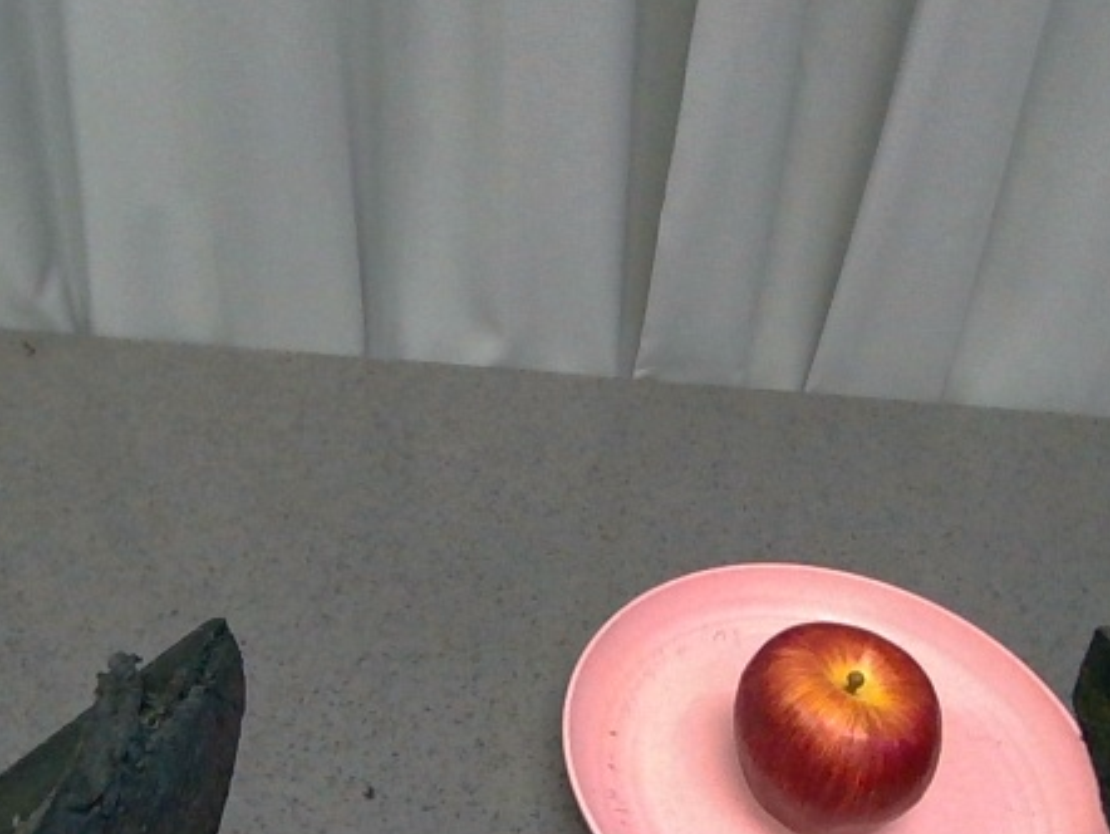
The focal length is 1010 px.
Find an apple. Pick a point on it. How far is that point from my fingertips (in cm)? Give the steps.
Where the fingertips would meet: pixel (659, 657), depth ≈ 10.2 cm
Apple: pixel (837, 709), depth ≈ 37.2 cm
Forward = object depth - fingertip depth = 37.2 - 10.2 = 27.0 cm
Right of the fingertips ≈ 9.4 cm
Down from the fingertips ≈ 6.9 cm
Straight-line distance = √(forward² + right² + down²) = √(27.0² + 9.4² + 6.9²) = 29.4 cm
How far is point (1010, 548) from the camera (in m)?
0.59
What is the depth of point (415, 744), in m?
0.44
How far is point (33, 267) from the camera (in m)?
0.73
